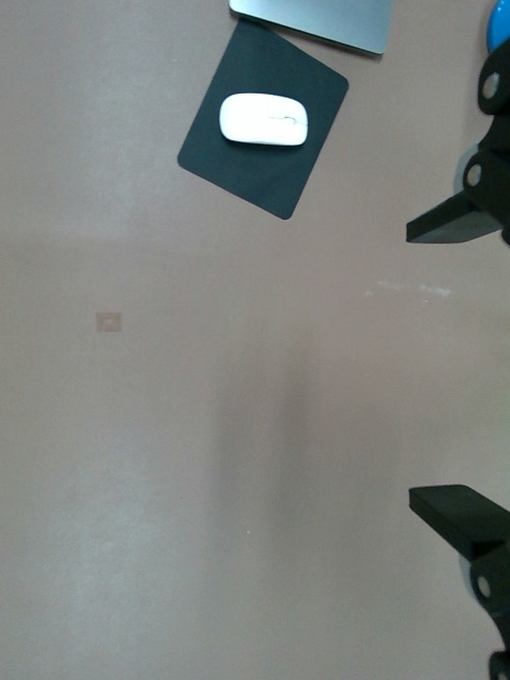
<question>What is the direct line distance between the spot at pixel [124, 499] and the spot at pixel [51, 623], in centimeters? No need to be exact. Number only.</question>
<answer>19</answer>
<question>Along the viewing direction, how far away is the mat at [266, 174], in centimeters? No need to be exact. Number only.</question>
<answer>54</answer>
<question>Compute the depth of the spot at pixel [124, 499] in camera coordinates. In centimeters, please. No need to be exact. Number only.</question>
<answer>54</answer>
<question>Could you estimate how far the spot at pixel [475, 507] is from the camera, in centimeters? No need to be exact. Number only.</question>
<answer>13</answer>
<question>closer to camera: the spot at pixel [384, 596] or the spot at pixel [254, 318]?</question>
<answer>spot at pixel [254, 318]</answer>
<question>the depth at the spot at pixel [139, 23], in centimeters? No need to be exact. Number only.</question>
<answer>49</answer>
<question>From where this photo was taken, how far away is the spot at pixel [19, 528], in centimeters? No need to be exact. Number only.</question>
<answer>51</answer>
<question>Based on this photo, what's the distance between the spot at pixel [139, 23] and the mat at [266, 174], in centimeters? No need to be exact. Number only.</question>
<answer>23</answer>
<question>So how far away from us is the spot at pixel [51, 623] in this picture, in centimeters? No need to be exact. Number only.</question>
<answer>53</answer>
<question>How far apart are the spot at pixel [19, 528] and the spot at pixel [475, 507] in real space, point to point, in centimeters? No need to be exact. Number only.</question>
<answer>56</answer>
